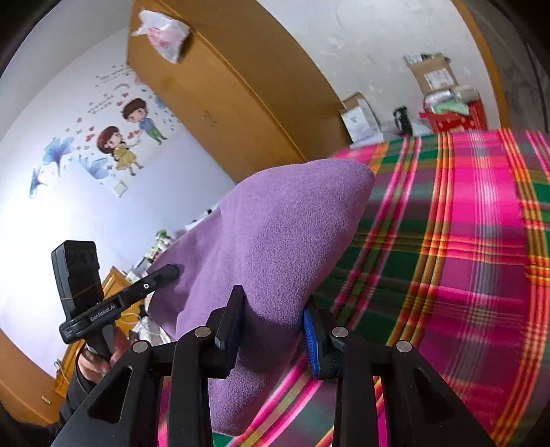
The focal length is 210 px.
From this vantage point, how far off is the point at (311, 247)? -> about 4.4 in
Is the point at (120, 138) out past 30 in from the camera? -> yes
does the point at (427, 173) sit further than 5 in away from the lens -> yes
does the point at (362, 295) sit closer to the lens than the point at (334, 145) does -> yes
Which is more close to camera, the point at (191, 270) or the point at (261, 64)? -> the point at (191, 270)
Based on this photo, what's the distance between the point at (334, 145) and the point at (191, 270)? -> about 42.8 in
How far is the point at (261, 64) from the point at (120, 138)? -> about 42.9 in
